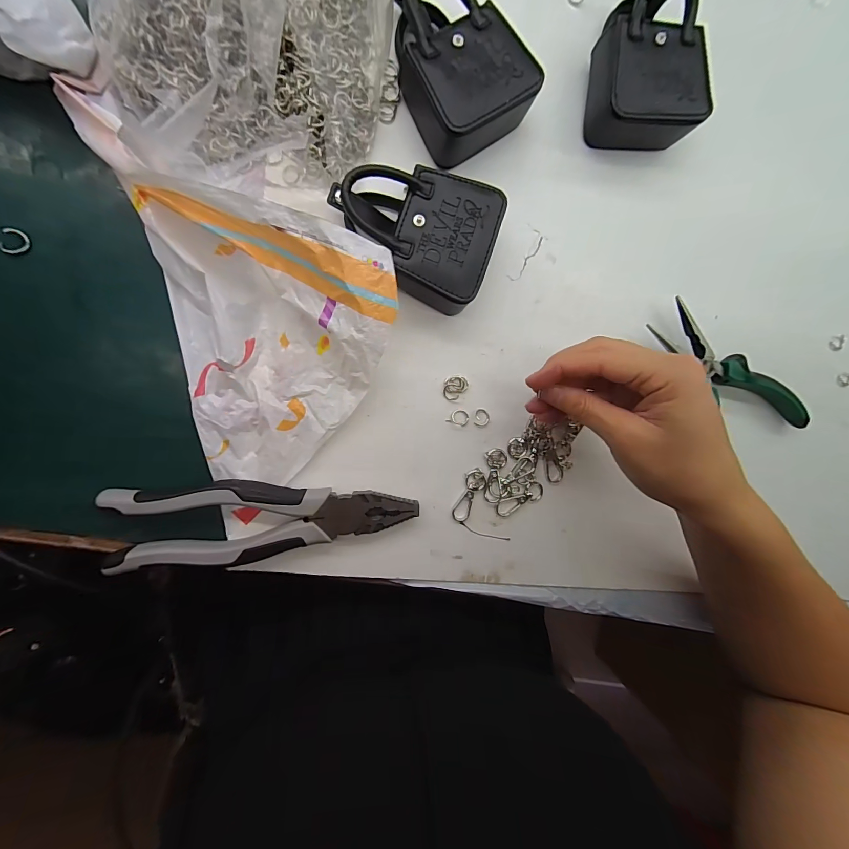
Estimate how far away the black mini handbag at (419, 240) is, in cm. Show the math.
Edge pixels: (327, 198), (492, 253)
True span across the line of sight ≈ 11.4 cm
Span in pixels = √((492 − 327)² + (253 − 198)²) = 174 px
Focal length ≈ 370 px
Distance from the camera = focal length × true span / span in pixels = 370 × 11.4 / 174 = 24.2 cm
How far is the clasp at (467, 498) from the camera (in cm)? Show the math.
Edge pixels: (480, 468), (457, 522)
True span across the line of sight ≈ 4.4 cm
Span in pixels = √((480 − 457)² + (522 − 468)²) = 59 px
Distance from the camera = focal length × true span / span in pixels = 370 × 4.4 / 59 = 27.6 cm
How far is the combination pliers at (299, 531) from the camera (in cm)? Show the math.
Edge pixels: (95, 500), (418, 515)
True span across the line of sight ≈ 21.7 cm
Span in pixels = √((418 − 95)² + (515 − 500)²) = 323 px
Distance from the camera = focal length × true span / span in pixels = 370 × 21.7 / 323 = 24.9 cm
